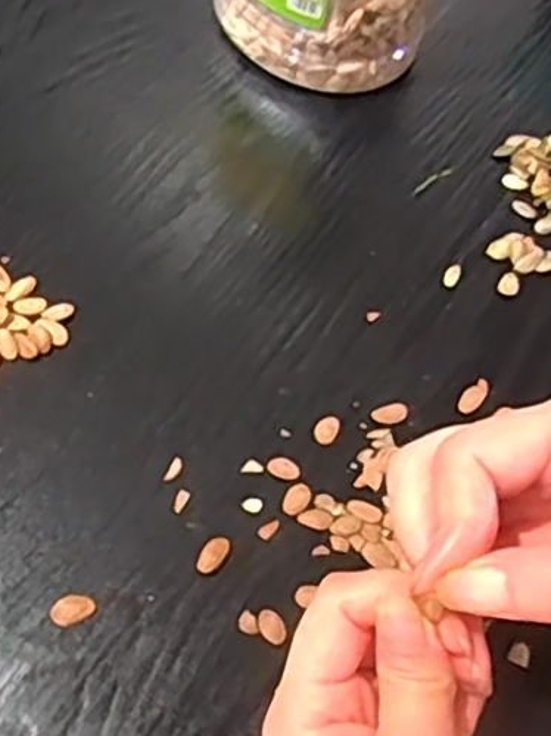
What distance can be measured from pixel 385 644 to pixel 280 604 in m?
0.08

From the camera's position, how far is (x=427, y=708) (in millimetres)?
232

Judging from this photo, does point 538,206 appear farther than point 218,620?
Yes

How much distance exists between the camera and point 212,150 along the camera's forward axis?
1.418ft

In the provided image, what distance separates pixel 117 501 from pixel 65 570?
0.112ft

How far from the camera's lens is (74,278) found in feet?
1.26

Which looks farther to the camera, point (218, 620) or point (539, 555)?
point (218, 620)

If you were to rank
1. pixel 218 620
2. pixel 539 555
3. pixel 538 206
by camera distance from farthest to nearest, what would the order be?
1. pixel 538 206
2. pixel 218 620
3. pixel 539 555

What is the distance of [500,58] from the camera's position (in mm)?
481

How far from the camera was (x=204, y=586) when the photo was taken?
31.9cm

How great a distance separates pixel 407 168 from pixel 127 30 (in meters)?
0.17

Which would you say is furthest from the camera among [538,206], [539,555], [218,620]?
[538,206]

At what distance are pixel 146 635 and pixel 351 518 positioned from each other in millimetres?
91

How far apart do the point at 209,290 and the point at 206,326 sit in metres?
0.02

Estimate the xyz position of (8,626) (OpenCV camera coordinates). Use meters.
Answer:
(-0.100, 0.097, 0.306)

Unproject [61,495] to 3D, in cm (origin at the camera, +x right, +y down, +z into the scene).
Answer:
(-8.6, 5.2, 33.4)

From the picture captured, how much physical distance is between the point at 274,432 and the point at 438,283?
10.9 centimetres

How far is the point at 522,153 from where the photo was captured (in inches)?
17.44

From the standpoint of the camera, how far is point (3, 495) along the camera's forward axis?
1.089 feet

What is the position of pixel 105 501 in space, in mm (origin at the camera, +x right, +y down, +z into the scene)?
(-68, 54, 335)

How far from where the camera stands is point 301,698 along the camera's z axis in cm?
23.8

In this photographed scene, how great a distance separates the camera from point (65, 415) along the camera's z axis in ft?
1.15
